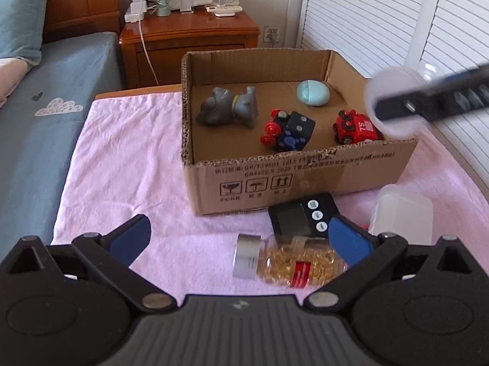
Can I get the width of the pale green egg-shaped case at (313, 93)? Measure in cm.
5.2 cm.

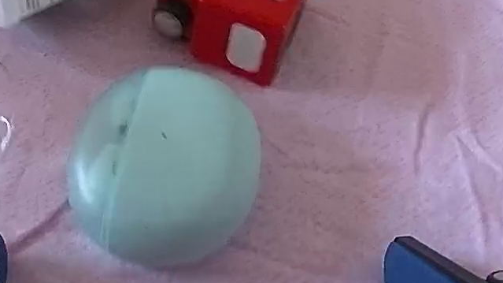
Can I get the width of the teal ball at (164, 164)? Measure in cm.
5.1 cm.

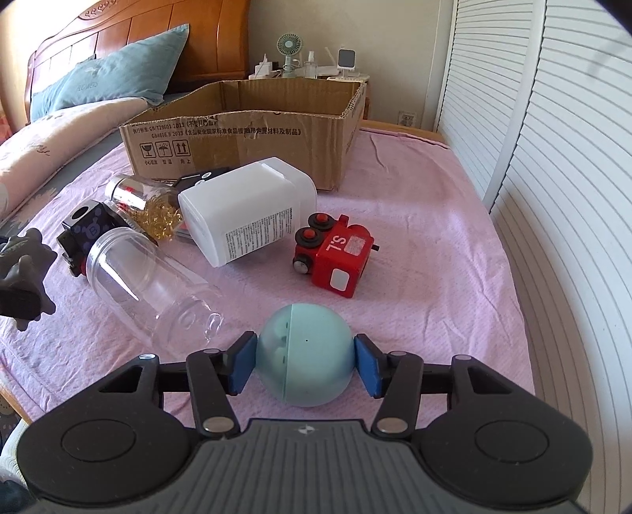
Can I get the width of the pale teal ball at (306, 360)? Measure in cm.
4.4 cm.

